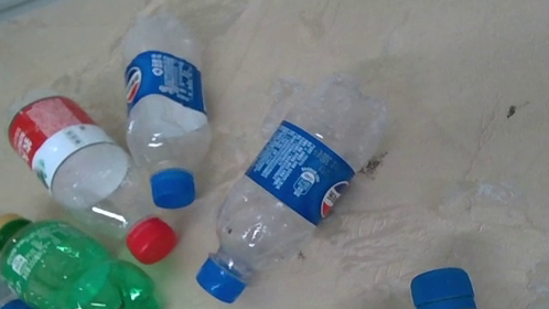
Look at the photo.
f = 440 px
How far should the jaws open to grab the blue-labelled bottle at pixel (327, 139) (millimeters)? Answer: Close to 52 millimeters.
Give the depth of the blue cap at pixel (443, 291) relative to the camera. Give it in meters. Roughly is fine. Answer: Estimated at 0.21 meters.
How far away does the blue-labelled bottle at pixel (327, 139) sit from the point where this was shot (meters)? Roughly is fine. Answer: Maybe 0.25 meters.
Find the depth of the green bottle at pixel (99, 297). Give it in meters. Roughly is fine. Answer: That's 0.27 meters.
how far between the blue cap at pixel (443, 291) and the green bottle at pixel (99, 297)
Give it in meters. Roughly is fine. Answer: Around 0.21 meters, point to point.
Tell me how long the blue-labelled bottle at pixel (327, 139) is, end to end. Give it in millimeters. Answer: I'd guess 149 millimeters.
